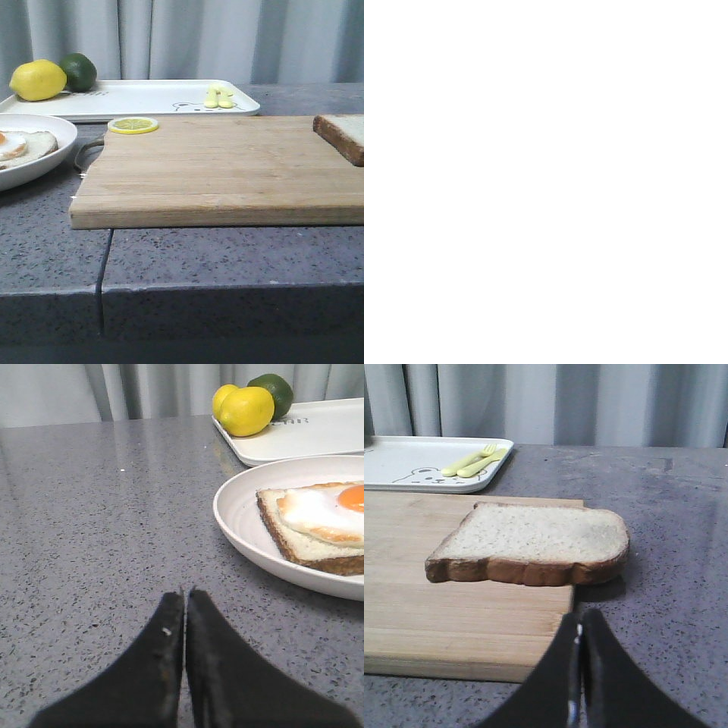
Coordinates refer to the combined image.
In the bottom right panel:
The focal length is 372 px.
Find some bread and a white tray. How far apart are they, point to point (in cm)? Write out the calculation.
Bread: pixel (534, 545), depth ≈ 27.6 cm
White tray: pixel (399, 463), depth ≈ 56.4 cm
Difference across the image ≈ 26.2 cm
Depth difference = 56.4 - 27.6 = 28.8 cm
Distance = √(difference across the image² + depth difference²) = √(26.2² + 28.8²) = 38.9 cm
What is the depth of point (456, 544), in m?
0.274
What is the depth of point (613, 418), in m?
0.720
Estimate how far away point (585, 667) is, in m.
0.095
